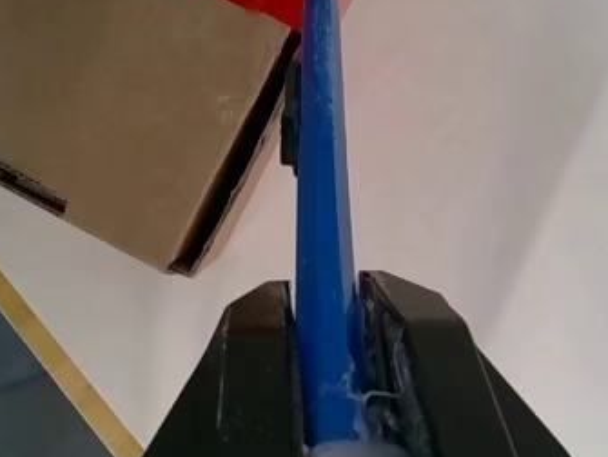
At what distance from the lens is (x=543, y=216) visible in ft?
0.70

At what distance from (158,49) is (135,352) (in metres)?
0.11

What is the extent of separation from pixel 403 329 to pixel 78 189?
0.341 ft

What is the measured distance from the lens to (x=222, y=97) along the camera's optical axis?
15.6 cm

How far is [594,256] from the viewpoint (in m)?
0.21

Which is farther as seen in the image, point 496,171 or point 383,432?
point 496,171

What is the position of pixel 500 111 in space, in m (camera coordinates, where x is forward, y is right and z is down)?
(0.215, 0.058, -0.035)

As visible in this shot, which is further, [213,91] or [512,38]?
[512,38]

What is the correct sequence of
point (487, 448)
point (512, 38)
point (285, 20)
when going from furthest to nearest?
point (512, 38)
point (285, 20)
point (487, 448)

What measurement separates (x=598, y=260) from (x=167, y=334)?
13.4 cm

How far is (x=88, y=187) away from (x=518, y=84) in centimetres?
13.0

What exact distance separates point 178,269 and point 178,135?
1.17 inches

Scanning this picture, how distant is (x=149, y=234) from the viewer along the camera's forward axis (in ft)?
0.51

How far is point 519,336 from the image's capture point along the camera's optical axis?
21.6 centimetres

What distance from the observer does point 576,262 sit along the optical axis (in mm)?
214

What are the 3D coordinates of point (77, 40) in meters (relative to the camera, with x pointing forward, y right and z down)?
(0.159, -0.051, -0.042)

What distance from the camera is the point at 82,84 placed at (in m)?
0.16

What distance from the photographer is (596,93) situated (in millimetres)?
213

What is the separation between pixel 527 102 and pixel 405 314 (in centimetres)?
15.5

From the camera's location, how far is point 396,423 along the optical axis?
0.230 ft

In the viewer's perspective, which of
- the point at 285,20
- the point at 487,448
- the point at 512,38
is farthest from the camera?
the point at 512,38

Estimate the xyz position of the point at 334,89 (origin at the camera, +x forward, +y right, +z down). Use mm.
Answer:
(108, 5, -21)

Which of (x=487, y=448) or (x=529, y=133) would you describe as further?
(x=529, y=133)
